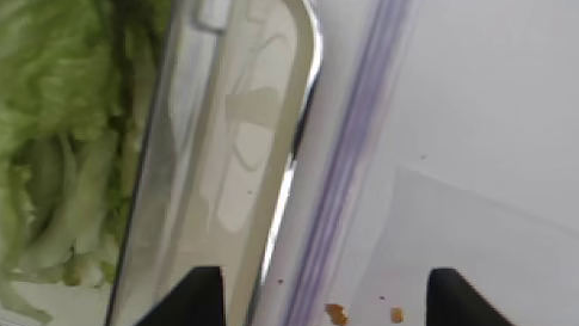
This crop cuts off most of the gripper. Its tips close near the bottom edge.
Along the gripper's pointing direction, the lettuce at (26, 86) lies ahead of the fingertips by 2.7 inches.
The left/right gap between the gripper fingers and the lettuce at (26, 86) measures 3.5 inches left.
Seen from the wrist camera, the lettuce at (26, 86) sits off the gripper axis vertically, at 1.1 inches up.
